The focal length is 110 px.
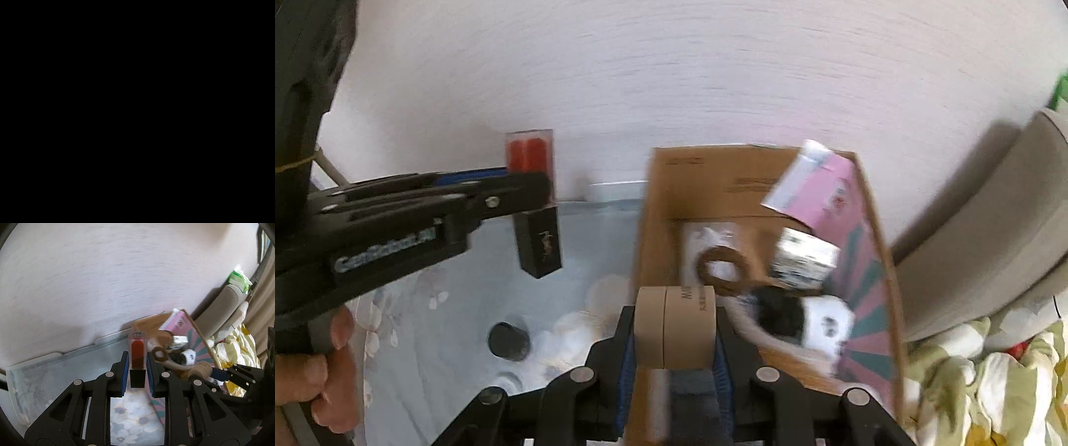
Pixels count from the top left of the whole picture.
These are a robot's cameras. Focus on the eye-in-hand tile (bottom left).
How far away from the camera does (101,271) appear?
0.153 metres

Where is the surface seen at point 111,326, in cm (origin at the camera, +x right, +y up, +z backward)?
(-7.7, 2.2, -30.1)

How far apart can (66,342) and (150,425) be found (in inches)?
13.04

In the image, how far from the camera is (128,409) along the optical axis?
0.237 m

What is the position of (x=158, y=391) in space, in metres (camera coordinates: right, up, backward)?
(0.015, -0.041, -0.068)

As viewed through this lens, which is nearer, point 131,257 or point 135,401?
point 131,257

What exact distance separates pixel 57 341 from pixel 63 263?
18.9 centimetres

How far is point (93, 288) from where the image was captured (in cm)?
17.2

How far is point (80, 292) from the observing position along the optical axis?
0.525ft

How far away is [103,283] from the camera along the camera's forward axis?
0.582ft

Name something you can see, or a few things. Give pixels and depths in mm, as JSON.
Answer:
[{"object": "lipstick", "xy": [137, 355], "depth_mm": 110}, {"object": "tabletop", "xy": [51, 377], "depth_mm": 219}]

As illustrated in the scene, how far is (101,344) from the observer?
32.0cm

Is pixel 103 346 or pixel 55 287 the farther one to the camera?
pixel 103 346

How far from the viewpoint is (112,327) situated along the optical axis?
1.006 feet

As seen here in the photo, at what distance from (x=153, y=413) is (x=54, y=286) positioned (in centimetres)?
37.8

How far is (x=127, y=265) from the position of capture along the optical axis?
0.166 metres

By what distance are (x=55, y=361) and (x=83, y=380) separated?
0.112 meters

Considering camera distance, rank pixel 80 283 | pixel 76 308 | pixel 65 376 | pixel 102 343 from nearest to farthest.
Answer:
pixel 80 283, pixel 76 308, pixel 65 376, pixel 102 343
